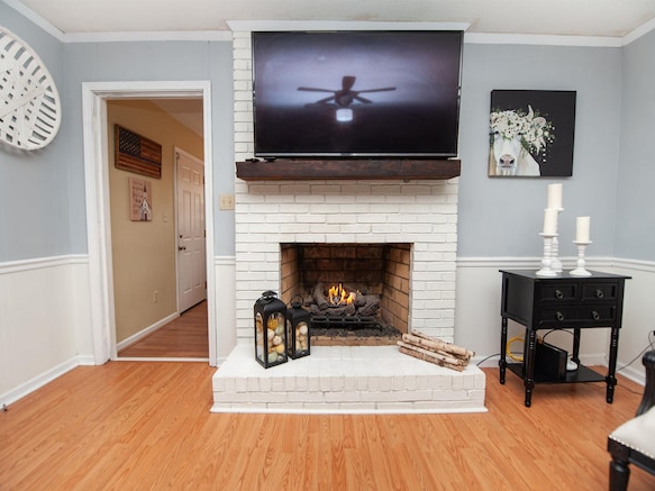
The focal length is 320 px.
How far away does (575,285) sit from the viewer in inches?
68.2

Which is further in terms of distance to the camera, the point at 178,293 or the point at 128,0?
the point at 178,293

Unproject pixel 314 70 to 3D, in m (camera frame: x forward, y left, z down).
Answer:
(1.87, 0.07, -1.02)

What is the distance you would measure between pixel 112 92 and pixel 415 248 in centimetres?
236

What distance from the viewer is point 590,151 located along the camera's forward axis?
2.19m

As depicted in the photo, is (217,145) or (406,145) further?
(217,145)

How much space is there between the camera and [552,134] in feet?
7.06

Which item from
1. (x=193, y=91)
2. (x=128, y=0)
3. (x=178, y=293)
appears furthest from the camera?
(x=178, y=293)

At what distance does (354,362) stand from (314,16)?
83.7 inches

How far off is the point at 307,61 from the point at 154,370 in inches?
90.8

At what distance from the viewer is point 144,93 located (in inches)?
90.2

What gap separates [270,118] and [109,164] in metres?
1.53

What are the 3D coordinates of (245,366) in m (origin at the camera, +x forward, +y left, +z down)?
(1.89, 0.47, 0.71)

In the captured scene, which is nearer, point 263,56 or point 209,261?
point 263,56

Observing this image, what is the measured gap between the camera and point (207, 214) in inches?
90.6

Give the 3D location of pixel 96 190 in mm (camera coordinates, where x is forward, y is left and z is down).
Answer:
(2349, 1651, -393)

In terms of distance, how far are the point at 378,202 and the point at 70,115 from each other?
7.28 feet

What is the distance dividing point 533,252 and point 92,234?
315 centimetres

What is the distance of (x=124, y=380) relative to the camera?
2.18m

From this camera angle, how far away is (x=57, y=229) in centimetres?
225

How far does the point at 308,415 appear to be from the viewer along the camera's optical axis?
69.1 inches

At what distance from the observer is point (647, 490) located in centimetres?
123

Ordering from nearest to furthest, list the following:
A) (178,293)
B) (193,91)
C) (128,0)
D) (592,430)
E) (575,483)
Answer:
(575,483) → (592,430) → (128,0) → (193,91) → (178,293)
